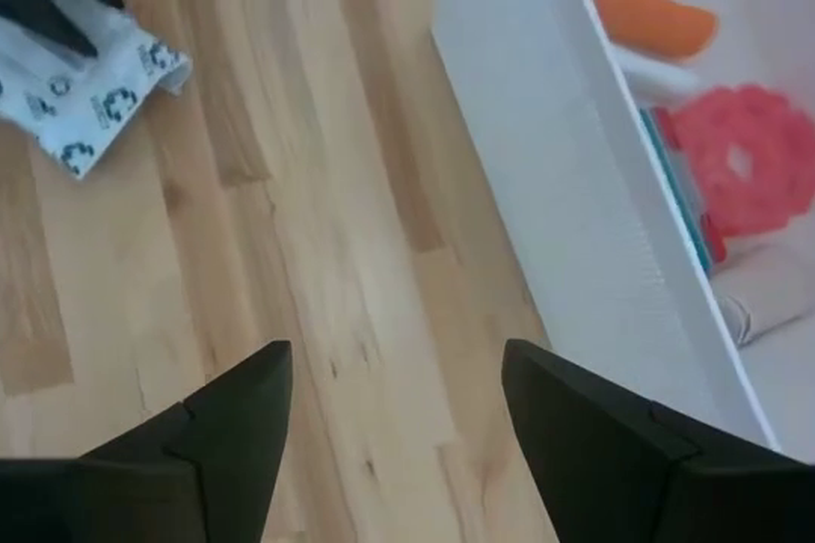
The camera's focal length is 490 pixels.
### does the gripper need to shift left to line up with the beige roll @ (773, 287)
No

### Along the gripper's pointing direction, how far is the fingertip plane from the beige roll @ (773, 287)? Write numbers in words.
Twenty-six centimetres

